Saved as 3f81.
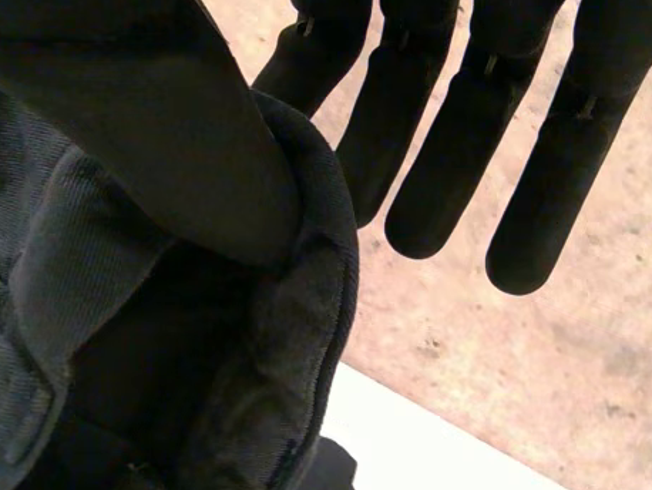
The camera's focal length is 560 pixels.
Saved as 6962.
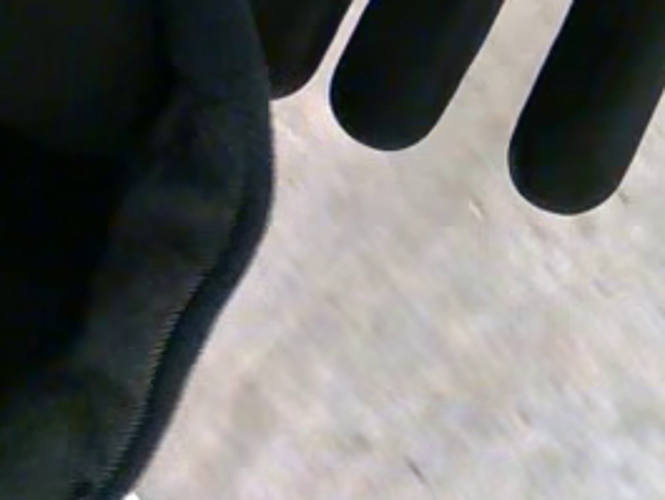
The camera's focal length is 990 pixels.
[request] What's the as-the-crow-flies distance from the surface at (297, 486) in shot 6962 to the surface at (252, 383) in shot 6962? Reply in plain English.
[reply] Straight-line distance, the surface at (297, 486) in shot 6962 to the surface at (252, 383) in shot 6962: 7.5 centimeters.
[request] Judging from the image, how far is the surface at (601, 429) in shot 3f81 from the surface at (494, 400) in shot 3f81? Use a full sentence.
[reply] The distance of the surface at (601, 429) in shot 3f81 from the surface at (494, 400) in shot 3f81 is about 11.6 centimeters.
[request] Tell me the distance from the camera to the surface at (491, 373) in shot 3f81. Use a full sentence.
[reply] By my estimate, the surface at (491, 373) in shot 3f81 is 62.6 centimeters from the camera.
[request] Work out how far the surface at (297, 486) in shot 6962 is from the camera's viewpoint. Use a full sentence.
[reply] The surface at (297, 486) in shot 6962 lies at roughly 67.0 centimeters from the camera.
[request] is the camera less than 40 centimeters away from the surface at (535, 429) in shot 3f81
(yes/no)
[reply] no
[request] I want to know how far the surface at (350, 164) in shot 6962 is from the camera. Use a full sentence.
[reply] The surface at (350, 164) in shot 6962 appears at a camera distance of 68.5 centimeters.
